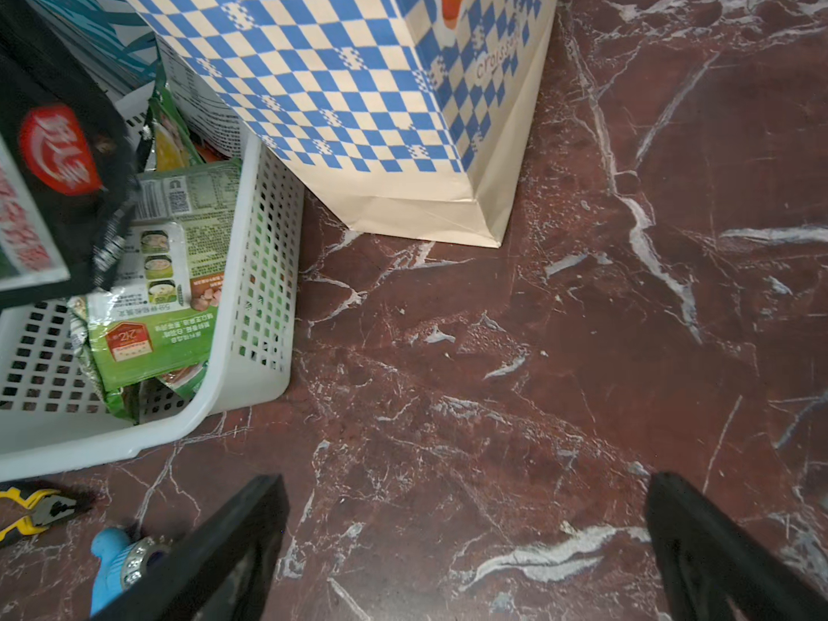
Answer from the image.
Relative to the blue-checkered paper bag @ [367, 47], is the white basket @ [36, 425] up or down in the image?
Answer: Down
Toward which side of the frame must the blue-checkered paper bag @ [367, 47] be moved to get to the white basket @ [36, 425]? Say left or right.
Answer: Left
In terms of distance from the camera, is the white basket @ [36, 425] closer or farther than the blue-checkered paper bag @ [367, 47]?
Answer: Farther
